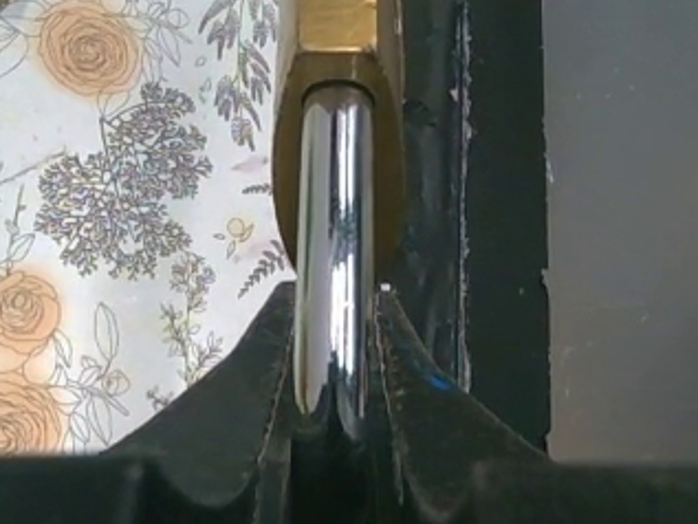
[request] Is the spot at (432, 326) nearer than 30 cm to the camera or not? (yes/no)
[reply] No
[request] From this vantage point, how far off is the spot at (470, 514)? Round it.
[reply] 4 cm
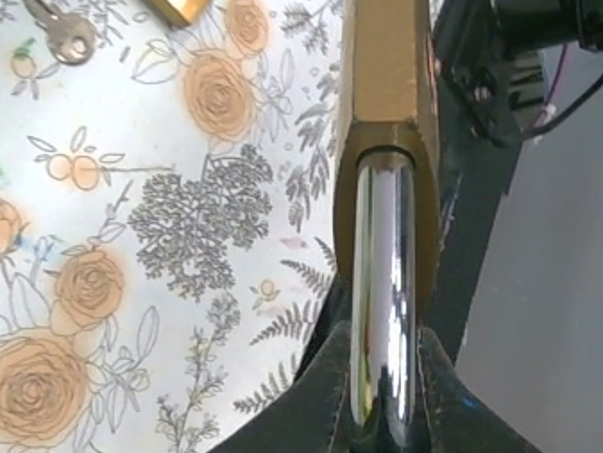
[request] Is the spot at (564, 27) nearer than 20 cm to the camera or not? (yes/no)
[reply] No
[request] From this vantage point, how far off is the spot at (272, 240)? Round it.
[reply] 34 cm
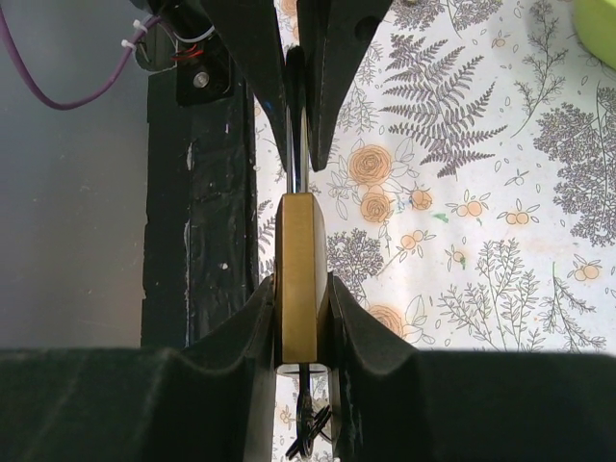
[request] Is the spot at (269, 93) nearer than 9.9 cm to the camera or not? (yes/no)
[reply] No
[request] From this vantage point, how far off is the spot at (376, 289)? Round it.
[reply] 32 cm
